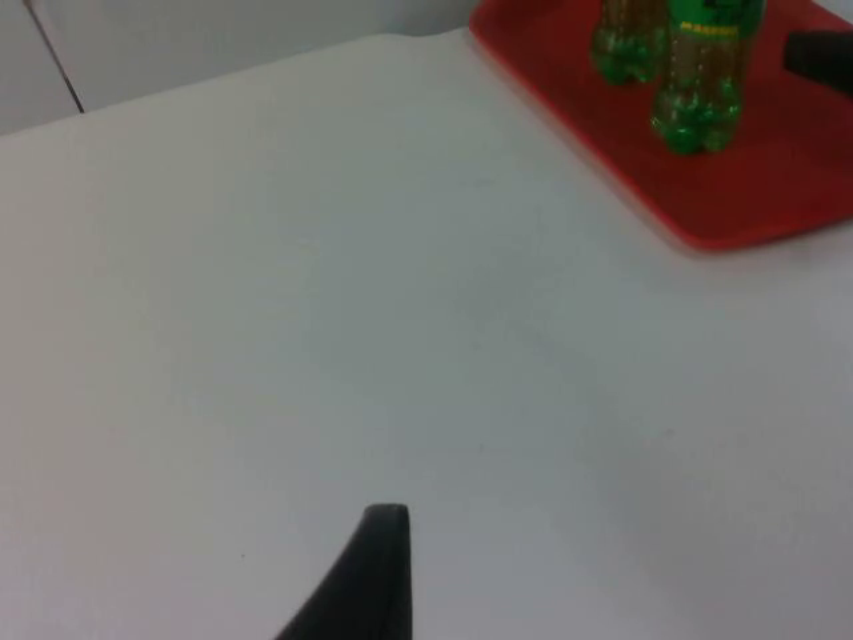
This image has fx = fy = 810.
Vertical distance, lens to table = 0.388 m.
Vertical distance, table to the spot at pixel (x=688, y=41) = 0.079 m.
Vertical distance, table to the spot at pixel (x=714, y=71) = 0.061 m.
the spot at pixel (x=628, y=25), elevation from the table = 0.052 m.
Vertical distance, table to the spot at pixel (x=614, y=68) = 0.016 m.
